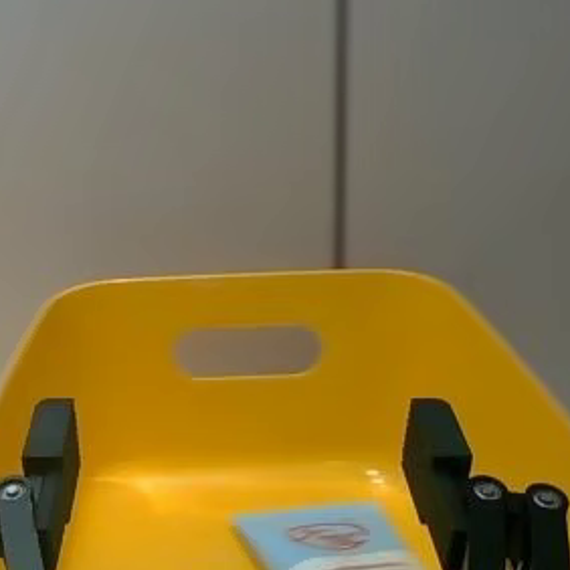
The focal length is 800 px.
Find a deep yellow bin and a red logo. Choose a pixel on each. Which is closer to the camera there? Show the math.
Deep yellow bin: pixel (184, 453), depth: about 44.3 cm
Red logo: pixel (342, 538), depth: about 36.5 cm
Depths: 36.5 < 44.3
Answer: red logo
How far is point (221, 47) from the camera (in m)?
0.413
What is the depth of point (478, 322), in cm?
35.3
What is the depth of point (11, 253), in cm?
45.3
